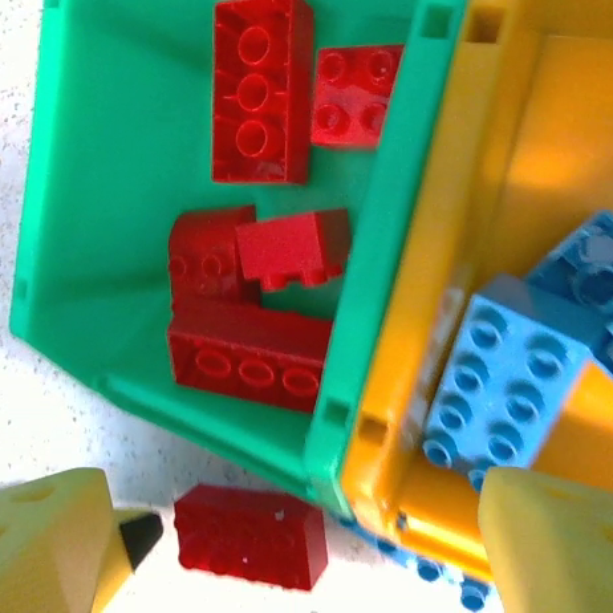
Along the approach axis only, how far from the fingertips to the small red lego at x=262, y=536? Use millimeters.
77 mm
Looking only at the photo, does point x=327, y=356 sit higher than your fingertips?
yes
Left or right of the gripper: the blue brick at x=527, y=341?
right
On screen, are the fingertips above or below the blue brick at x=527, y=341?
below
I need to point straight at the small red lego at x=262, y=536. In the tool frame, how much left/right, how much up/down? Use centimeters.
left 1.1 cm; down 10.7 cm
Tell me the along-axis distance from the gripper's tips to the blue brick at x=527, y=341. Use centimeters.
4.9 cm
